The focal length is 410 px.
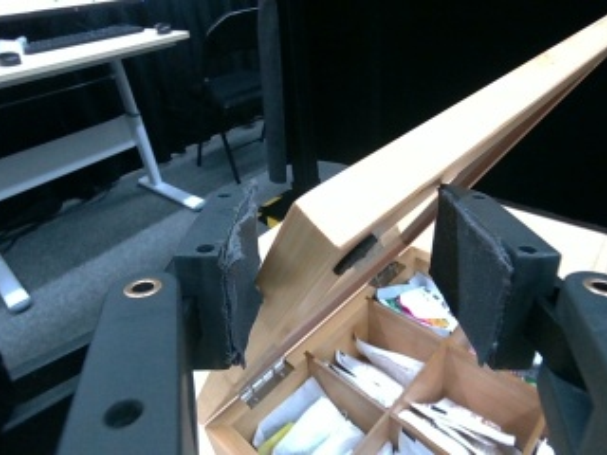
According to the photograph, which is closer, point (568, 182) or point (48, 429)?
point (48, 429)

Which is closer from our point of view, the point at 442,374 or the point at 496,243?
the point at 496,243

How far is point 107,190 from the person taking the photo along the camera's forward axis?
2.203 metres

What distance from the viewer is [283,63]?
4.700ft

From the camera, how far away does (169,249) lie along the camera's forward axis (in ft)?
5.594

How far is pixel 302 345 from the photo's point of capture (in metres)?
0.292

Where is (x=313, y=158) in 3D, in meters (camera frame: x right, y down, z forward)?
(0.042, -0.272, 1.622)

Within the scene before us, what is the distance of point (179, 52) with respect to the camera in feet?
7.298

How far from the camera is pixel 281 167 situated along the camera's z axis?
1.610 meters

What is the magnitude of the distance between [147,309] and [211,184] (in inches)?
82.67

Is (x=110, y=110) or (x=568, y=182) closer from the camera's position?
(x=568, y=182)

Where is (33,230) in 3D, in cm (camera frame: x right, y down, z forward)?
(-124.3, 1.3, 193.0)

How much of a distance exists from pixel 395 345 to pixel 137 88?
2.183m

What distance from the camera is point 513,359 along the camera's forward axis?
0.080 metres

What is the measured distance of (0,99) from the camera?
5.521 ft

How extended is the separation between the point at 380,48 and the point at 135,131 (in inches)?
51.52

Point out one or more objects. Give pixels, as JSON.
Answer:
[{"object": "lid", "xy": [410, 160]}]

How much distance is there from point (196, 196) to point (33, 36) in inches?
36.33
